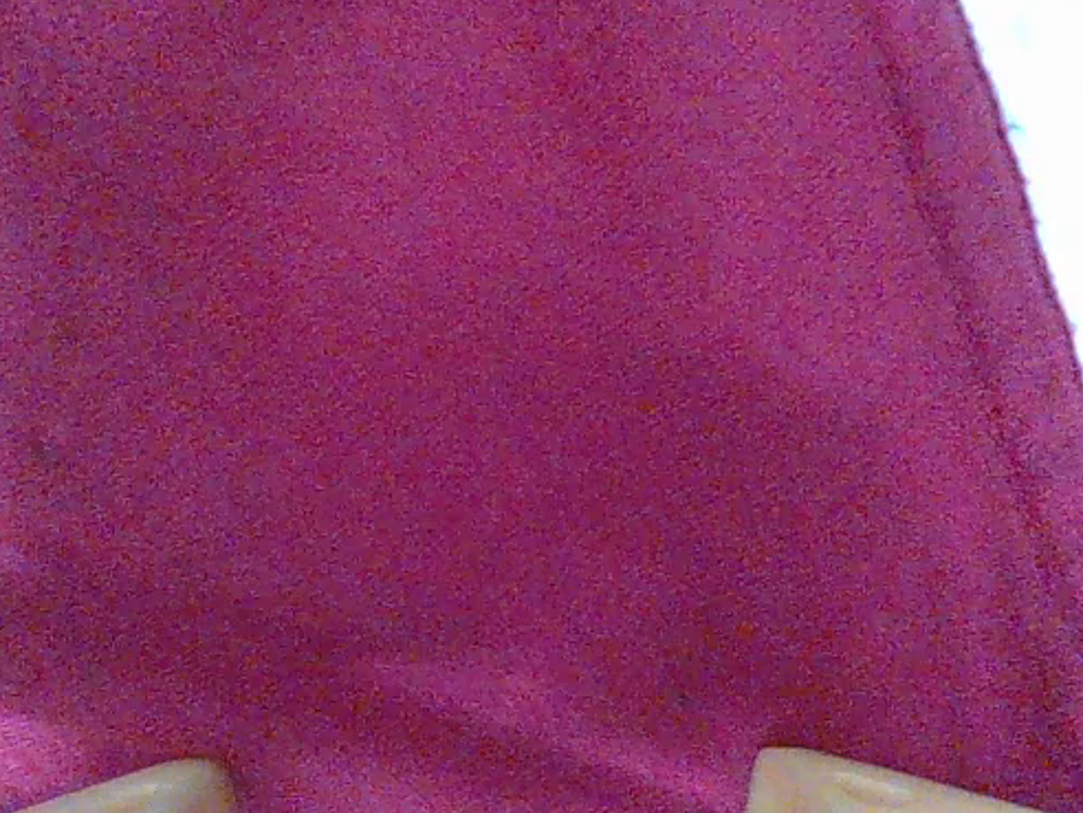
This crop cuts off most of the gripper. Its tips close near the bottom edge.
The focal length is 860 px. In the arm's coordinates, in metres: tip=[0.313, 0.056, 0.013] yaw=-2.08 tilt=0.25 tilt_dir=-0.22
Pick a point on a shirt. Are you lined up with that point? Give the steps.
Shirt: pixel (502, 602)
Spot straight below the gripper: (497, 794)
Gap right in the image ≈ 0.002 m
Gap up in the image ≈ 0.024 m
Image right, in the arm's axes = (cos(yaw), sin(yaw)) = (cos(-2.08), sin(-2.08)) = (-0.487, -0.873)
Image up, in the arm's axes = (-sin(yaw), cos(yaw)) = (0.873, -0.487)
Move = gap right * image right + gap up * image up = 0.002 * (-0.487, -0.873) + 0.024 * (0.873, -0.487) = (0.020, -0.013) m
Target = tip + move = (0.313, 0.056) + (0.020, -0.013) = (0.333, 0.043) m
Length of the move = sqrt(0.020^2 + (-0.013)^2) = 0.024 m
Lined up (within 0.02 m)? 0.024 >= 0.02, so no
